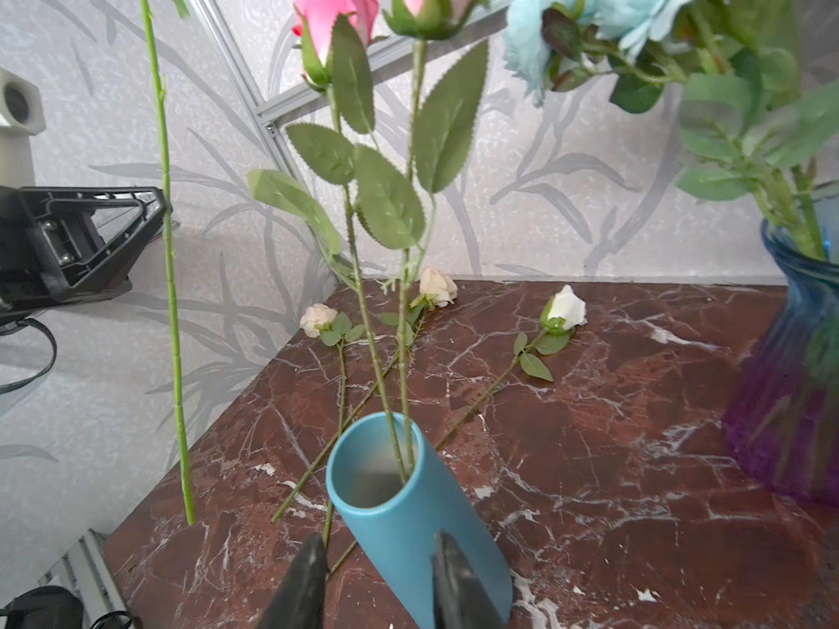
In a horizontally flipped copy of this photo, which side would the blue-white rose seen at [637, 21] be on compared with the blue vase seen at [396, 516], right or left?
left
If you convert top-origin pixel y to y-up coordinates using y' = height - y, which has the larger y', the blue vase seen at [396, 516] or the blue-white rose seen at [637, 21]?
the blue-white rose
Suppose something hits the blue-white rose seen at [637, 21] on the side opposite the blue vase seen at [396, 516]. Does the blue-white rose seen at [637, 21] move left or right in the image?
left
